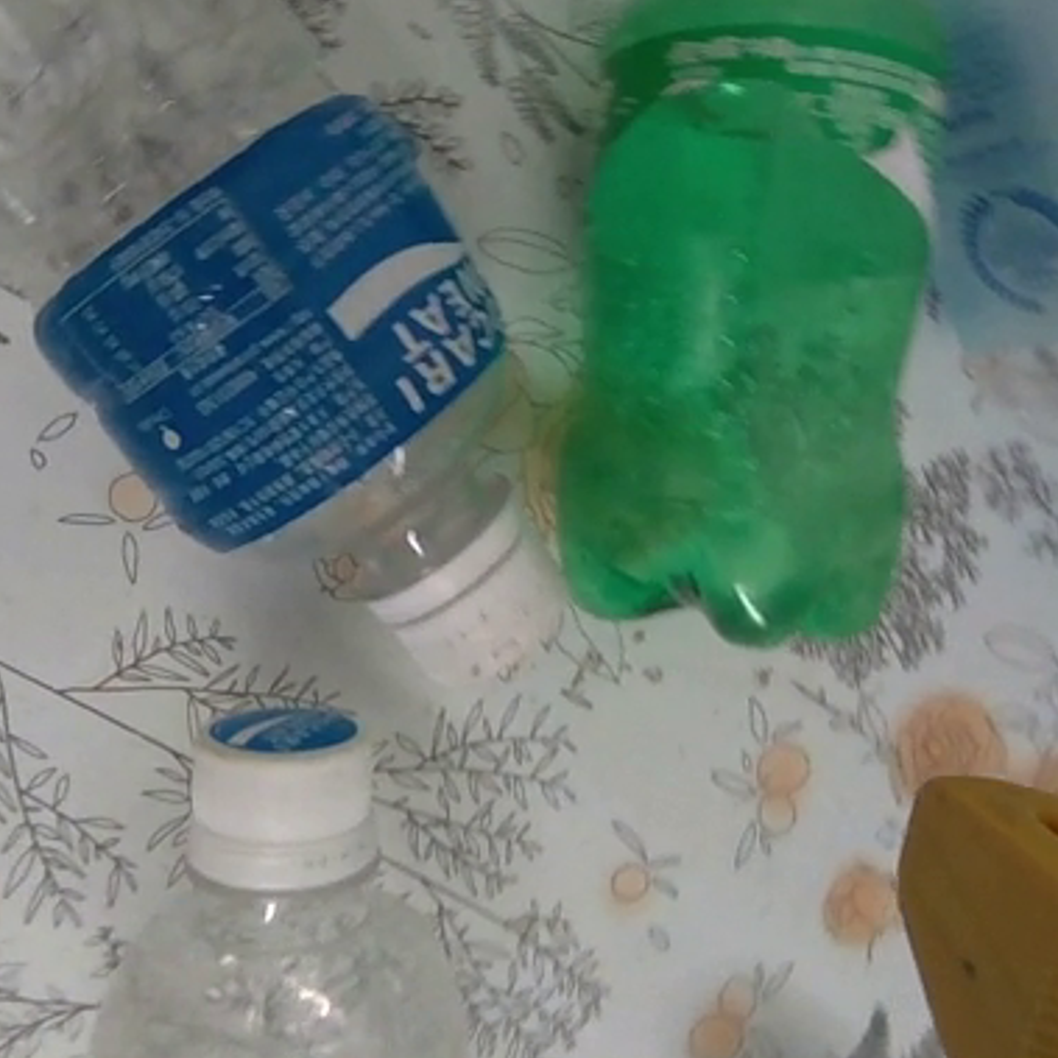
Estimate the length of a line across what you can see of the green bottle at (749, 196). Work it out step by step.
Physical size ~ 5.5 cm
Edges: (589, 180), (920, 213)
Apparent size = sqrt((920 - 589)**2 + (213 - 180)**2) = 333 px
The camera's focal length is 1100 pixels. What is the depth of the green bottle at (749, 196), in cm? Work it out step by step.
Distance = focal length * physical size / apparent size = 1100 * 5.5 / 333 = 18.2 cm
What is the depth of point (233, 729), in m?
0.18
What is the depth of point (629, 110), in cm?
18.8
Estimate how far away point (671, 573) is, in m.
0.18
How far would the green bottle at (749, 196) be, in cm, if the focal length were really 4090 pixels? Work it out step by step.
Distance = focal length * physical size / apparent size = 4090 * 5.5 / 333 = 67.6 cm
